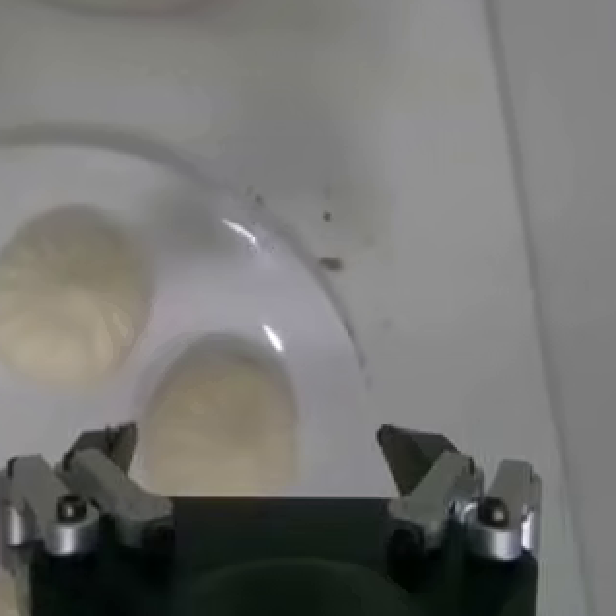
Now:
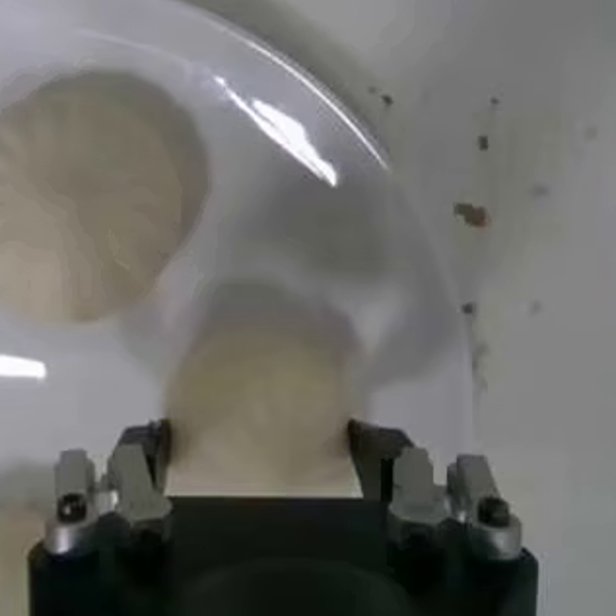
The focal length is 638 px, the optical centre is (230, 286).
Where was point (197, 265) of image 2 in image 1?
[159, 329]
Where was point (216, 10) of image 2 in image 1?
[137, 156]
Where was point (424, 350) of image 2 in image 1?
[325, 359]
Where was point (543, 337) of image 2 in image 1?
[397, 337]
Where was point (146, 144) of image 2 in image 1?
[112, 250]
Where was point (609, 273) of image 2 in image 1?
[426, 287]
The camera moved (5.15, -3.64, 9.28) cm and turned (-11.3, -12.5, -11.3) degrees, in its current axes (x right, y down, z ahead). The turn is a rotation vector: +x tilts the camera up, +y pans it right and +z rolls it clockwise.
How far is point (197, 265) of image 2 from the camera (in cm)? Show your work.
Match in image 1: (159, 329)
Lens distortion: small
Without the rotation = (159, 329) rotated by (11.3, 12.5, 11.3) degrees = (304, 202)
Shift in x = 304 - 197 = 107 px
Pixels from centre = 304 - 230 = 74 px
Depth = (focal length * move right - pixels from centre * move ahead) / shift = (638 * 5.15 - 74 * 9.28) / 107 = (3285.7 - 686.72) / 107 = 2598.98 / 107 = 24.3 cm
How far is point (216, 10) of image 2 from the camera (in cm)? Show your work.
Match in image 1: (137, 156)
Lens distortion: small
Without the rotation = (137, 156) rotated by (11.3, 12.5, 11.3) degrees = (317, 16)
Shift in x = 317 - 216 = 101 px
Pixels from centre = 317 - 230 = 87 px
Depth = (focal length * move right - pixels from centre * move ahead) / shift = (638 * 5.15 - 87 * 9.28) / 101 = (3285.7 - 807.36) / 101 = 2478.34 / 101 = 24.5 cm
